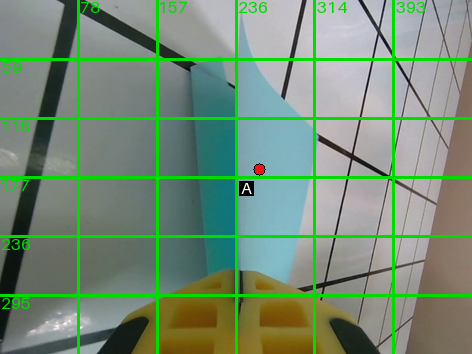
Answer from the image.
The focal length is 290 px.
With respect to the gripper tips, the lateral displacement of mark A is 10 millimetres to the right.
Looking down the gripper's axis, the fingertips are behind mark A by 60 millimetres.
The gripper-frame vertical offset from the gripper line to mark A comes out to 13 millimetres up.
